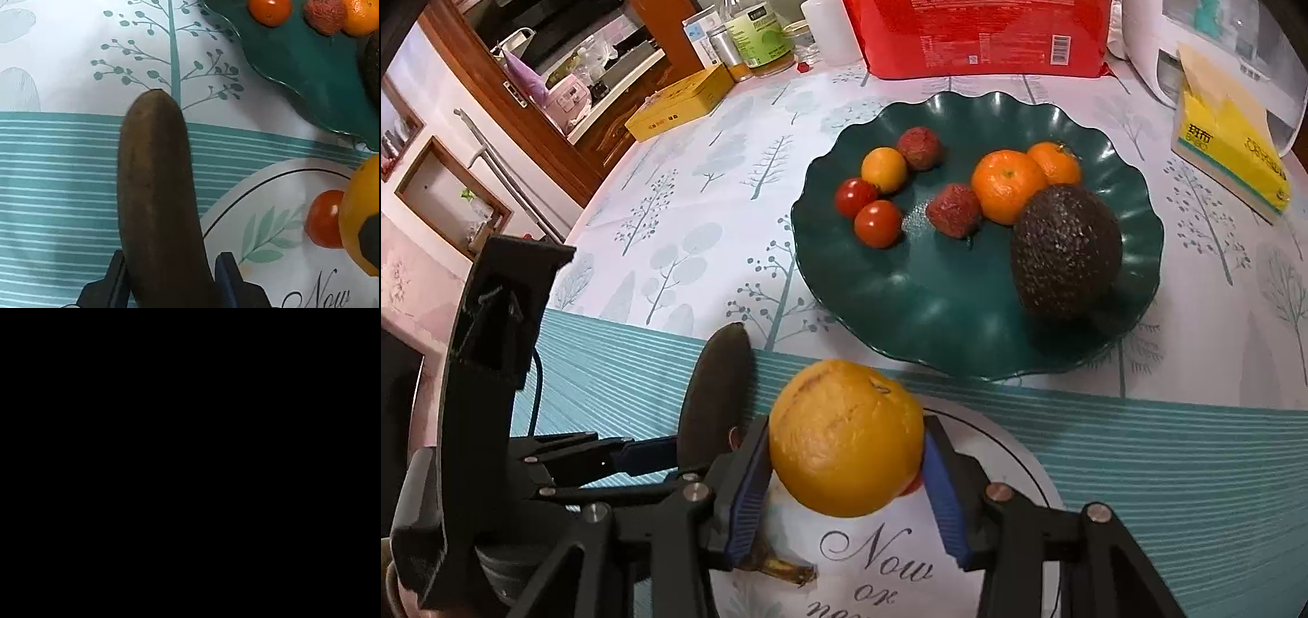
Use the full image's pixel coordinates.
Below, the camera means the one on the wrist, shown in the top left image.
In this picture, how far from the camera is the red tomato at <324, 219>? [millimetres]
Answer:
about 133 millimetres
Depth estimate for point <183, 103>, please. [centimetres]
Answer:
about 14.9 centimetres
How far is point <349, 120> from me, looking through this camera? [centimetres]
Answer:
about 16.2 centimetres
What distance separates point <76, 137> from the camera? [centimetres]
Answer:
about 13.0 centimetres
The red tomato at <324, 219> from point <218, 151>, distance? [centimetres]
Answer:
about 6.6 centimetres
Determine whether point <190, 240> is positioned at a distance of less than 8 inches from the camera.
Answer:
yep
